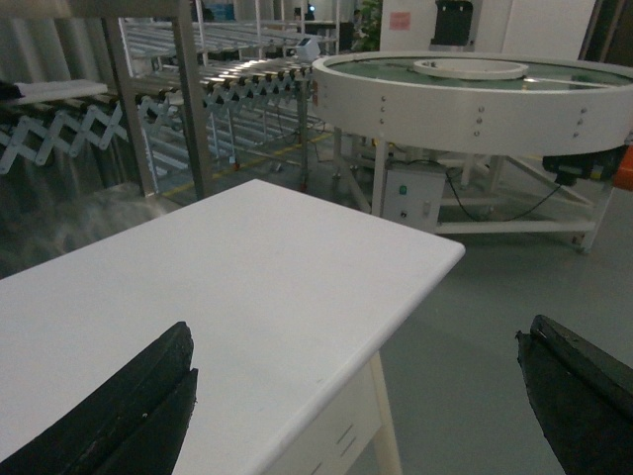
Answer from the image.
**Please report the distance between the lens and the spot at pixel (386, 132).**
roughly 164.8 cm

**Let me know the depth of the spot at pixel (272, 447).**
roughly 34.8 cm

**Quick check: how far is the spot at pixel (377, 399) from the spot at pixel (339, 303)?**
roughly 37.1 cm

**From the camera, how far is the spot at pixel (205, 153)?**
roughly 108.3 cm

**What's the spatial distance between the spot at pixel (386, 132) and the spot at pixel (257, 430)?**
roughly 147.3 cm

